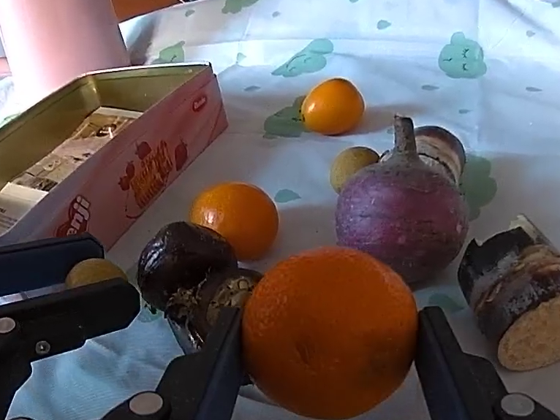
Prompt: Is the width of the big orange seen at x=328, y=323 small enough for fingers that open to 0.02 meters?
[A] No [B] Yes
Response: [A] No

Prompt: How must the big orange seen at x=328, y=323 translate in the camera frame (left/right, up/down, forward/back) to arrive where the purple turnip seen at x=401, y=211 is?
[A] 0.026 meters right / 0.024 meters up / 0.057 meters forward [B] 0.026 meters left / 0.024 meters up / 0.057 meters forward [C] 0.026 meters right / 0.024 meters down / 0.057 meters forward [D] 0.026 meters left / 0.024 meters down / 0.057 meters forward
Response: [A] 0.026 meters right / 0.024 meters up / 0.057 meters forward

